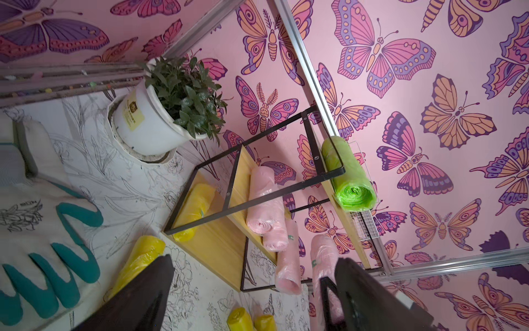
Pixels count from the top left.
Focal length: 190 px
**Question:** Which edge of the image, right or left, should be trimmed inward to remove the glove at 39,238 while keeping the pale pink roll at 287,270?
**Answer:** Left.

**Question:** Which has less clearance from the photo's bottom edge, the yellow roll at 149,247 or the green roll at 355,194?
**Answer:** The yellow roll.

**Question:** Where should a text box go to avoid covering the glove, right or left?
**Answer:** Right.

**Question:** Which side of the yellow roll at 149,247 do I put my fingers on to slide it farther from the gripper, right or left, in the camera view?
**Answer:** Right.

**Question:** If y grows downward from the top of the photo, does the green roll at 355,194 have a bigger y than the pale pink roll at 287,270?
**Answer:** No.

**Question:** If you cut out the green roll at 355,194 and the yellow roll at 149,247 and pasted them in a row keeping their left-to-right order, which would be leftmost, the yellow roll at 149,247 or the green roll at 355,194?
**Answer:** The yellow roll.

